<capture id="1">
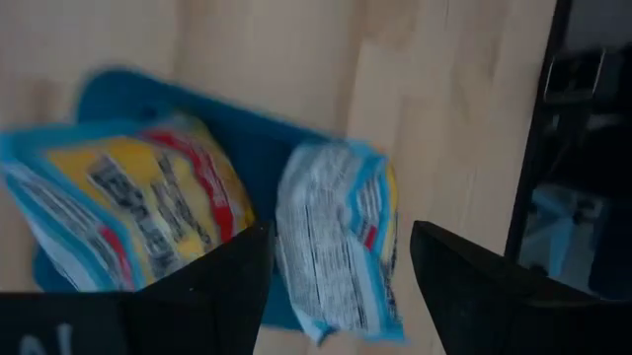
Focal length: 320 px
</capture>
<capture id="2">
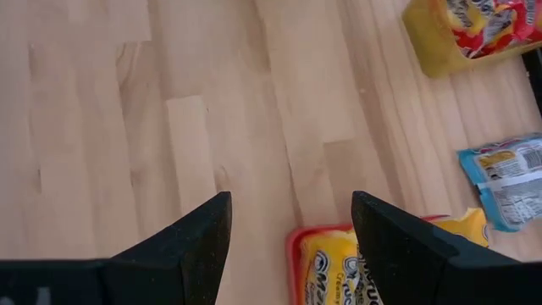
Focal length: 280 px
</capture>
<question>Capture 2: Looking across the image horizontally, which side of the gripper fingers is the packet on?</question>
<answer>right</answer>
